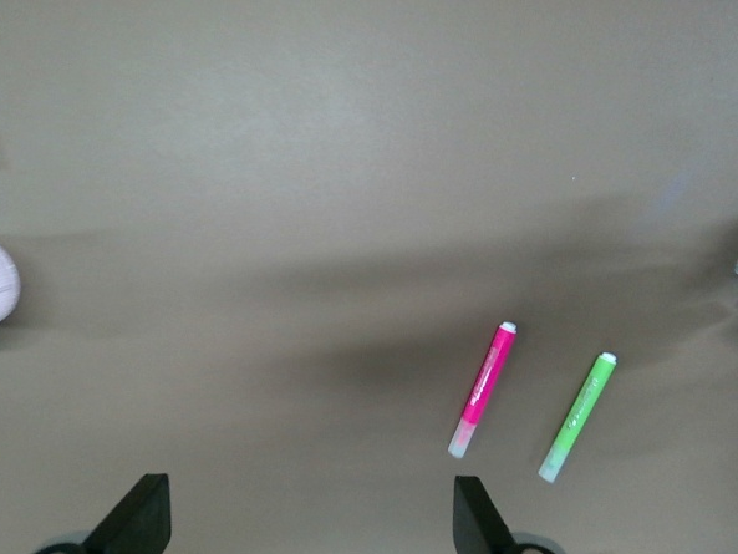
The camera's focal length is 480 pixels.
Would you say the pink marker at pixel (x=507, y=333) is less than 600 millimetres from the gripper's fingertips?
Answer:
yes
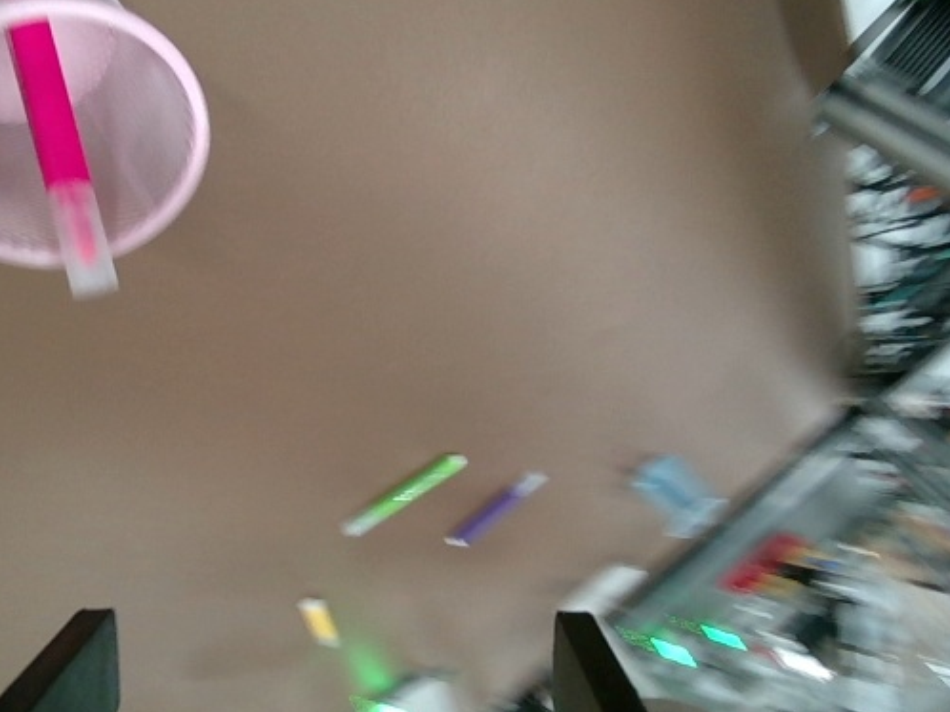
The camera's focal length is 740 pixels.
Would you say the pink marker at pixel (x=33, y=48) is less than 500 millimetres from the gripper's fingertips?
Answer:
yes
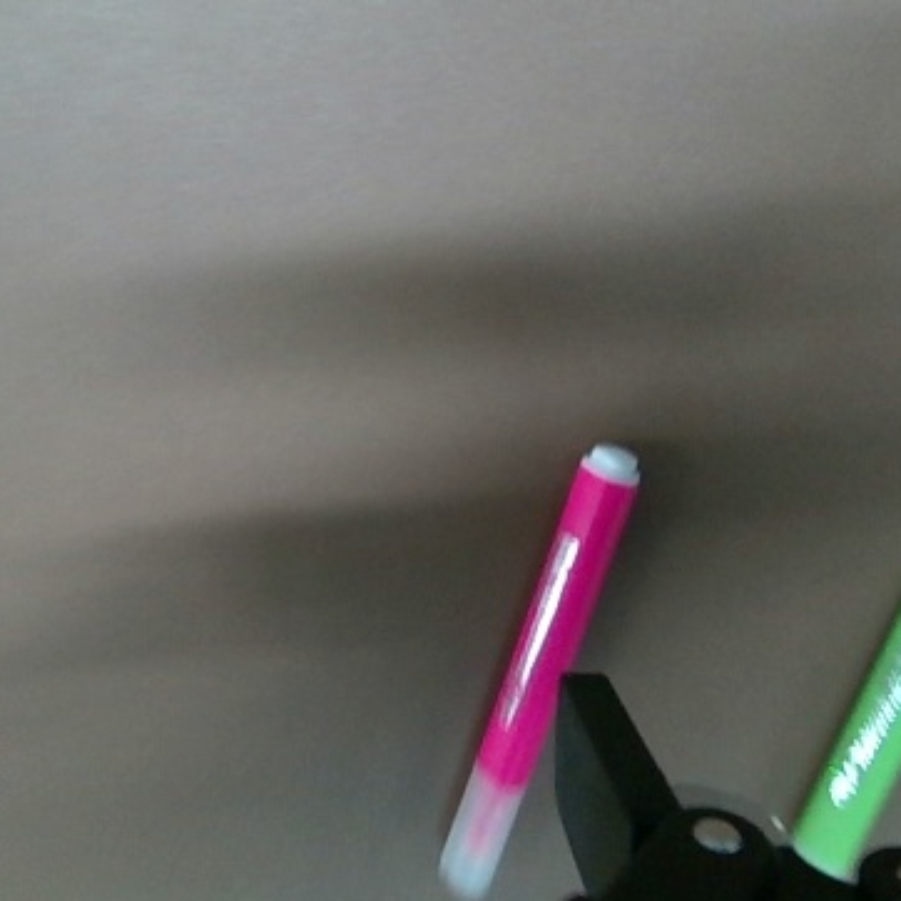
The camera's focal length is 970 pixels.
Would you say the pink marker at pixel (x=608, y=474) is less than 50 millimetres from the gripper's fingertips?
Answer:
no
